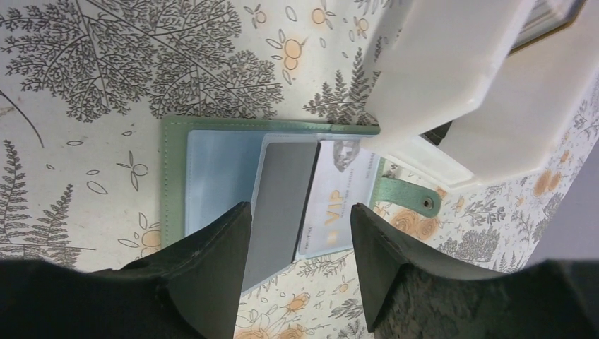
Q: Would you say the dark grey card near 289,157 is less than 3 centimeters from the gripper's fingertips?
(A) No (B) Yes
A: (A) No
